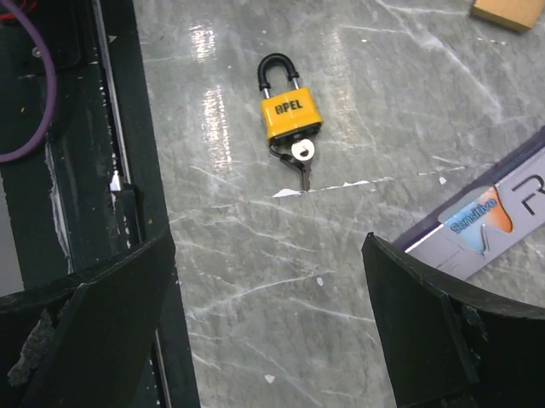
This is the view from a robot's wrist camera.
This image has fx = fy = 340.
Question: Judging by the image, how wide do you think the padlock located at (292, 116) is (cm)? Leave out the unit.
Answer: 4.1

Question: How far does the padlock located at (292, 116) extend at its longest (cm)? Leave out the unit.
Answer: 7.9

Question: Quick one: depth of the toothpaste box located at (500, 207) (cm)? Leave out the unit.
Answer: 25.8

Question: how far away is the padlock located at (292, 116) from the key located at (301, 149)
I need it in cm. Leave out the unit.
Answer: 3.1

